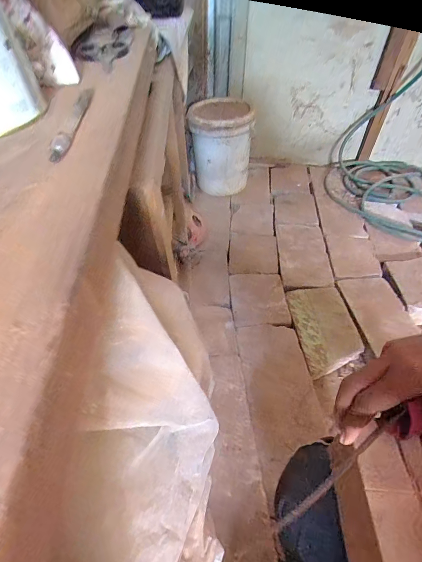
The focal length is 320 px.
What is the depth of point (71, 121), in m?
0.274
